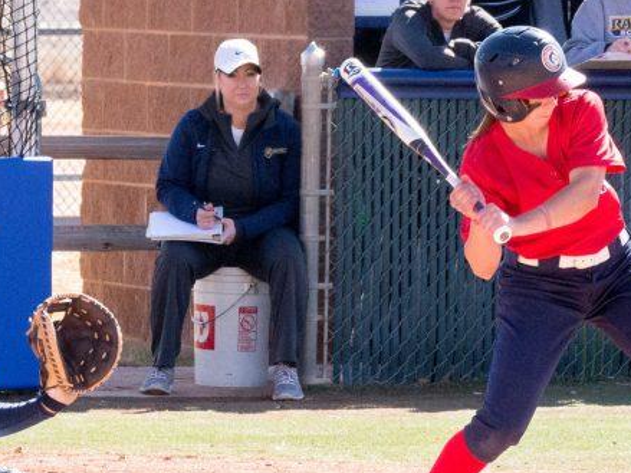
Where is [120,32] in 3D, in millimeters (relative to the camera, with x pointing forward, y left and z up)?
(22840, 1069, 1117)

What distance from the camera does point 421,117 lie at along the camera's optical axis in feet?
63.7

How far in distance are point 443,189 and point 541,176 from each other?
7.84 meters

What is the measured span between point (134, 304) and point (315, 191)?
354 centimetres

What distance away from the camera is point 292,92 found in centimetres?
2073

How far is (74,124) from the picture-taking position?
47.4 meters

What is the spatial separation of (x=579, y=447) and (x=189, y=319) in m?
5.62

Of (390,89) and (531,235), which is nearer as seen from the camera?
(531,235)

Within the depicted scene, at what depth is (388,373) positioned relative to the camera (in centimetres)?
1957

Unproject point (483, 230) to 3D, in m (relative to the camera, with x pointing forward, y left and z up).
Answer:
(11.37, -0.46, 0.02)

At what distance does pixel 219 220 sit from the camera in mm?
19047

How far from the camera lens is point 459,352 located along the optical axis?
64.3 feet

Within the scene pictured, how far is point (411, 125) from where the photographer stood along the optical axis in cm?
1261

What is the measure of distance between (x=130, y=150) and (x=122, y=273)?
2181 mm

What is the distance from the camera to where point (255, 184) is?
1936 centimetres

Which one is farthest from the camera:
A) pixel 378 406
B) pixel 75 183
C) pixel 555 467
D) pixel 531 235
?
pixel 75 183

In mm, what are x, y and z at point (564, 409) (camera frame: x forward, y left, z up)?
(18300, -1090, -756)

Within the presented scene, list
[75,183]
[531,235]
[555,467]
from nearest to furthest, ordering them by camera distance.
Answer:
[531,235]
[555,467]
[75,183]

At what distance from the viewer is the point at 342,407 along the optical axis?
18.6 metres

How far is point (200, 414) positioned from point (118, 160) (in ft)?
14.4

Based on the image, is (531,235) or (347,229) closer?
(531,235)

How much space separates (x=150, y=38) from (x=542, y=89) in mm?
11074
